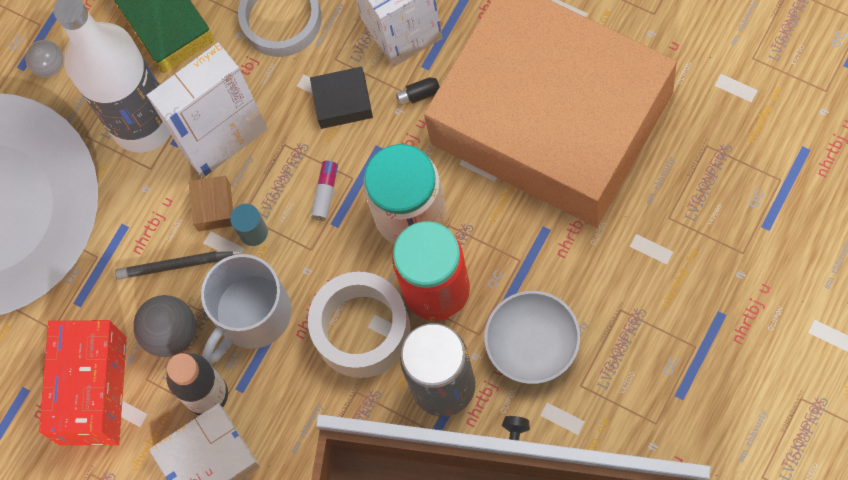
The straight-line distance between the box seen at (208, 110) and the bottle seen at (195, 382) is 0.29 m.
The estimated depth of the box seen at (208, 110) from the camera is 1.85 m.
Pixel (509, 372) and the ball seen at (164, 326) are 0.37 m apart.
